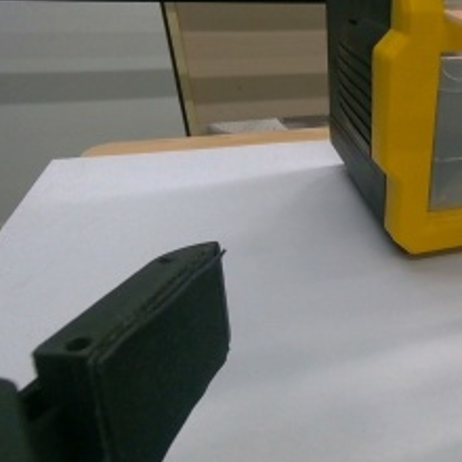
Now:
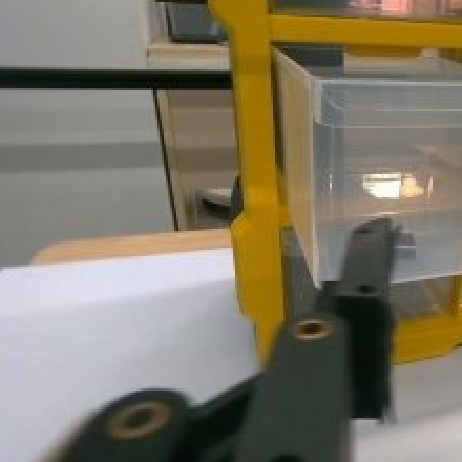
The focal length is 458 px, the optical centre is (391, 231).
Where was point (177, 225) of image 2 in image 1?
hidden
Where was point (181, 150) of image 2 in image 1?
[195, 78]
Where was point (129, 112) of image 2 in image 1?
[141, 35]
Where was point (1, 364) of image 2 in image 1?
[80, 246]
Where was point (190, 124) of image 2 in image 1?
[204, 50]
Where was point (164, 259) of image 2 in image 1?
[230, 151]
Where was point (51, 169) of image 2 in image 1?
[60, 99]
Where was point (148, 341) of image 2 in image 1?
[241, 224]
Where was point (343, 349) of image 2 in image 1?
on the gripper
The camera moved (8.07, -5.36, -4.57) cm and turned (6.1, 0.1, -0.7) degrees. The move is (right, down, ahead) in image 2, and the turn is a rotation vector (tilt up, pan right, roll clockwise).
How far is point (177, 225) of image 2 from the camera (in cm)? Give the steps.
Match in image 1: hidden, so can't triangulate
Depth by eye ≈ 142.9 cm
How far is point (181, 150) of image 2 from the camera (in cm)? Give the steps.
Match in image 1: (195, 78)
Lens distortion: small
Without the rotation = (195, 78) rotated by (-6.1, -0.1, 0.7) degrees = (201, 128)
Shift in y = 128 - 150 = -22 px
Pixels from centre = 128 - 231 = -103 px
Depth = (focal length * move down - pixels from centre * move ahead) / shift = (458 * (-5.36) - (-103) * (-4.57)) / (-22) = (-2454.88 - 470.71) / (-22) = -2925.59 / (-22) = 133.0 cm
